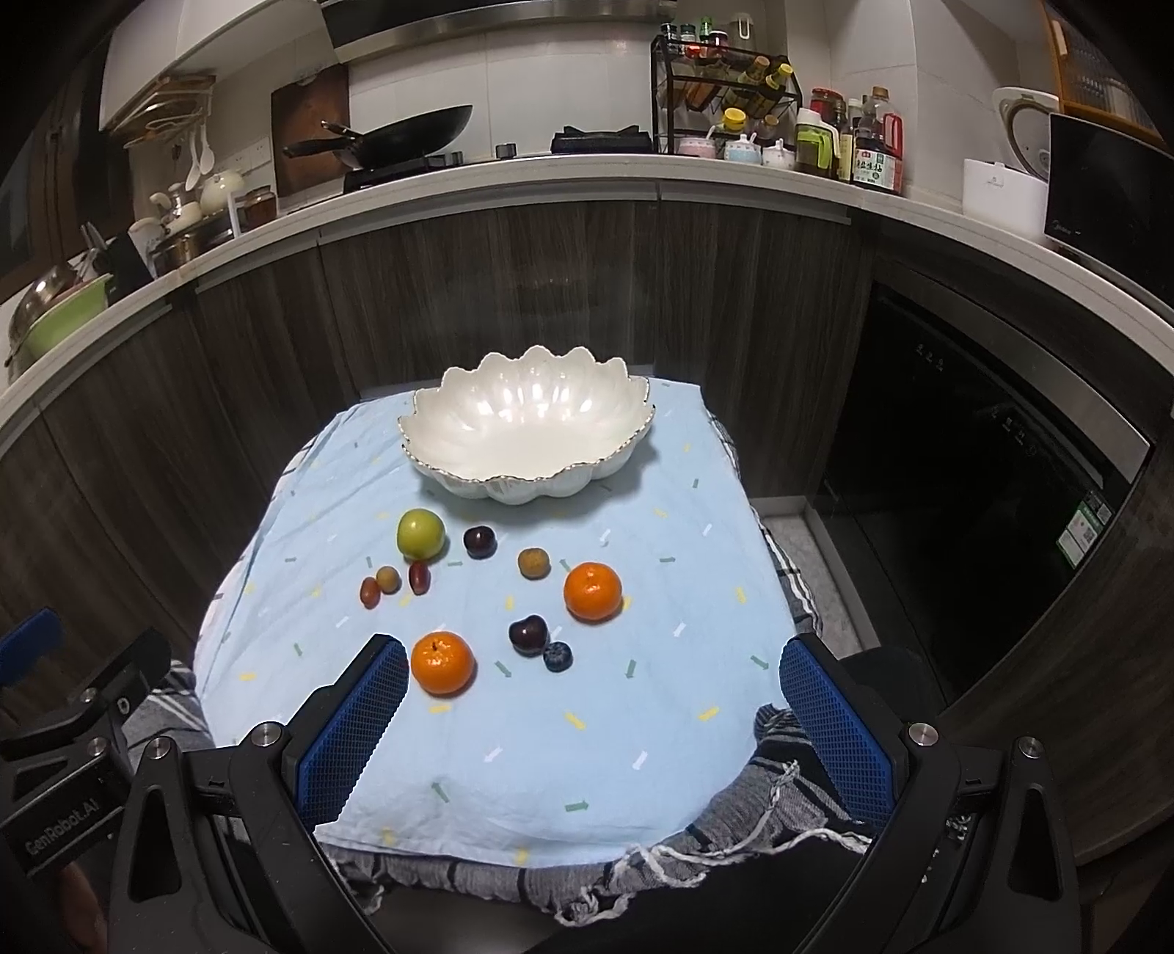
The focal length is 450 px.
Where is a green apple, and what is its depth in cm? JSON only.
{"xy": [422, 531], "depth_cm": 38.9}
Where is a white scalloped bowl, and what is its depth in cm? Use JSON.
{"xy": [532, 425], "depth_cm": 57.1}
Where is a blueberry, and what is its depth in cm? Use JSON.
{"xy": [556, 657], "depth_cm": 31.8}
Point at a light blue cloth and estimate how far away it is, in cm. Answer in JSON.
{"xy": [585, 763], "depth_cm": 26.5}
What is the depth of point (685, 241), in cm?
65.2
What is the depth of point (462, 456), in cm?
52.0
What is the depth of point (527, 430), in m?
0.565
